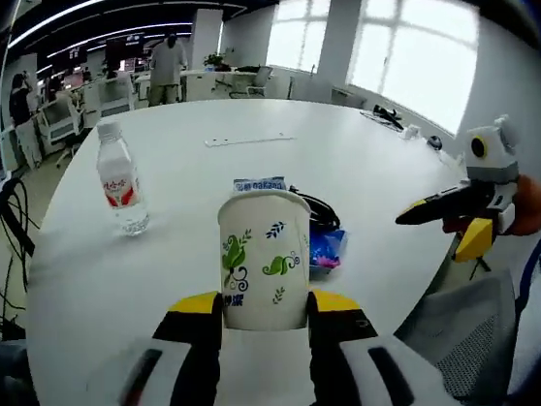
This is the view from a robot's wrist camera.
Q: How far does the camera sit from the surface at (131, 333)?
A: 16.4 centimetres.
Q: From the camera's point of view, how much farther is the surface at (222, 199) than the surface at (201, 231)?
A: 6.3 centimetres.
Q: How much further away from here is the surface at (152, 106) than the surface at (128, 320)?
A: 216.1 centimetres.
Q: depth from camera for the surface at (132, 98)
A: 188.1 centimetres.
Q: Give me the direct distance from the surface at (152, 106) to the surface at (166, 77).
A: 48.9 centimetres.
